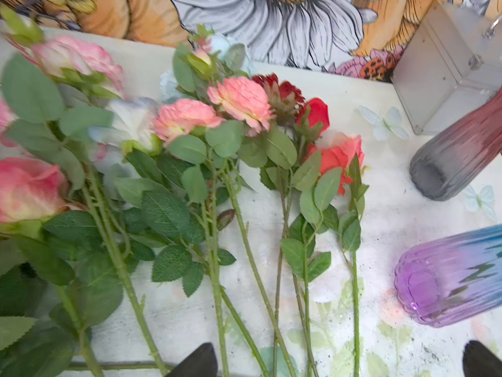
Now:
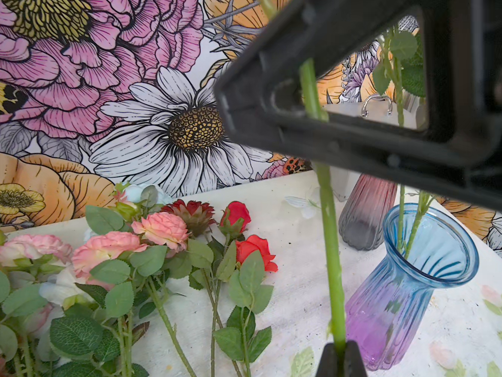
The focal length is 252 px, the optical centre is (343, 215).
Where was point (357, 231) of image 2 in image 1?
[429, 175]
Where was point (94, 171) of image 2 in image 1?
out of view
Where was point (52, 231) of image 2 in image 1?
[102, 44]
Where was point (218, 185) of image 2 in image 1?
[288, 62]
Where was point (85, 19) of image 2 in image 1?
out of view
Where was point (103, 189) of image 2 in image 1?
[164, 13]
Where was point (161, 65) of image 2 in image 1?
out of view
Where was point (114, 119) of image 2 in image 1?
out of view
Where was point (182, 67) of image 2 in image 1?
out of view
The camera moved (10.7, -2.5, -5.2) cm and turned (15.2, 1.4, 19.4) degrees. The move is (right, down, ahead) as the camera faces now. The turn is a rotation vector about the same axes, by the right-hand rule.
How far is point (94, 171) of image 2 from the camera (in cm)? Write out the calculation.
Same point in image 1: out of view, so can't triangulate
Depth ≈ 43.0 cm
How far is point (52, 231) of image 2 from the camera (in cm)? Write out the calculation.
Same point in image 1: (102, 44)
Lens distortion: small, but non-square pixels can throw off triangulation
Depth ≈ 41.3 cm
